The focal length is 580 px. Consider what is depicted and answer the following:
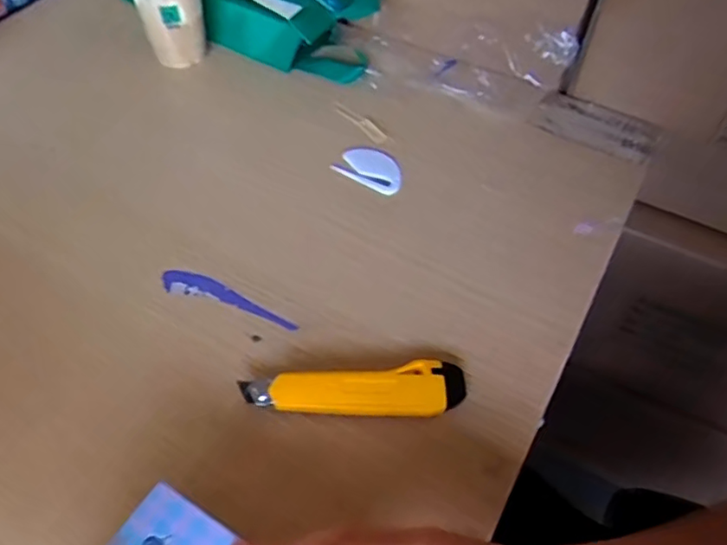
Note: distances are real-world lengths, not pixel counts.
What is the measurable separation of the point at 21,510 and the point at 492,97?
54.9 cm

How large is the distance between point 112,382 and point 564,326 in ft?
1.140

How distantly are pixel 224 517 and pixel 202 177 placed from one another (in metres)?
0.320

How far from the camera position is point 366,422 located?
405mm

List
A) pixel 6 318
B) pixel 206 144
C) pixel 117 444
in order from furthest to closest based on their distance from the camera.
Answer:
pixel 206 144 > pixel 6 318 > pixel 117 444

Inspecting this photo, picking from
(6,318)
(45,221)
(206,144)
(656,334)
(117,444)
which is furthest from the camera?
(656,334)

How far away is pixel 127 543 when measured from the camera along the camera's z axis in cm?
31.0

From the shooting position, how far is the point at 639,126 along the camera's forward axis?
0.581 metres

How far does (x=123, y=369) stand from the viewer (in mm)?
431

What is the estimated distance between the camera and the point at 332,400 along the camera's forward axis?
0.404 metres

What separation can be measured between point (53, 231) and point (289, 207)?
0.680 feet

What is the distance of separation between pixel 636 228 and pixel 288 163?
39.2 centimetres

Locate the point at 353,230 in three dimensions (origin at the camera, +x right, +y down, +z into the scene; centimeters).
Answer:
(-0.9, -3.8, 52.1)

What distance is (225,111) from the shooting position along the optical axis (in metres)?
0.617

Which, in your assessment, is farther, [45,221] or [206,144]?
[206,144]

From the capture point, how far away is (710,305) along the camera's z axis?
664 millimetres

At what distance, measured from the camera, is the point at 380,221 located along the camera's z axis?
0.525 meters

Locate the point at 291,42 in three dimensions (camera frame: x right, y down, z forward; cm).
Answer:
(-8.1, -25.7, 64.4)

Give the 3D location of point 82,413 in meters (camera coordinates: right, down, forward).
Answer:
(-0.198, 0.100, 0.407)

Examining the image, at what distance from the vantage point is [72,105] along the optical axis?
0.588 m

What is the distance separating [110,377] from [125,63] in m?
0.386

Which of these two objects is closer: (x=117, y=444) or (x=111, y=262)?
(x=117, y=444)

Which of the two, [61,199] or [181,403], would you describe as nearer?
[181,403]
